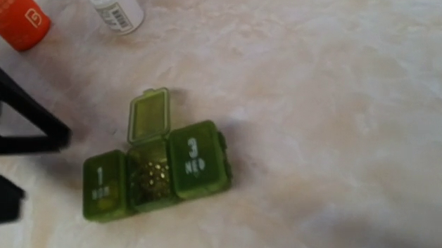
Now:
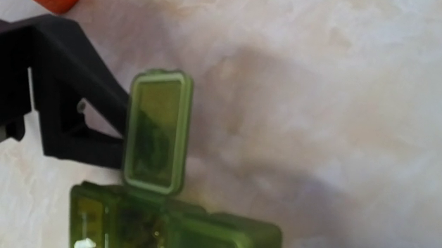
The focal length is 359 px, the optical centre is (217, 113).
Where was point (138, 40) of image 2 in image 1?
[103, 63]
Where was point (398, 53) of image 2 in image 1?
[268, 56]
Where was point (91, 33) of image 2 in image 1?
[59, 62]
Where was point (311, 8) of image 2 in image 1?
[220, 38]
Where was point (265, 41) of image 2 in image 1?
[195, 56]
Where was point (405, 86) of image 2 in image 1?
[272, 69]
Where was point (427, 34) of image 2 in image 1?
[282, 45]
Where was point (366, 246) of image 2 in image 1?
[262, 140]
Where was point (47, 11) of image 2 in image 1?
[6, 50]
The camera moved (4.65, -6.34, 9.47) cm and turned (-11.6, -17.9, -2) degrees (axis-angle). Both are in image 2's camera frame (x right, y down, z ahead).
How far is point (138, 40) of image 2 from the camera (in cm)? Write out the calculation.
In image 1: (103, 63)
Lens distortion: small
Corrected for the turn = (103, 63) rotated by (11.6, 17.9, 2) degrees = (220, -13)
Disparity in x = 220 - 138 = 82 px
Pixels from centre = 220 - 217 = 3 px
Depth = (focal length * move right - pixels from centre * move ahead) / disparity = (359 * 4.65 - 3 * 9.47) / 82 = (1669.35 - 28.41) / 82 = 1640.94 / 82 = 20.0 cm
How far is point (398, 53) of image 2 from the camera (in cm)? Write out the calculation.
In image 1: (268, 56)
Lens distortion: too large to triangulate
Depth ≈ 11.7 cm
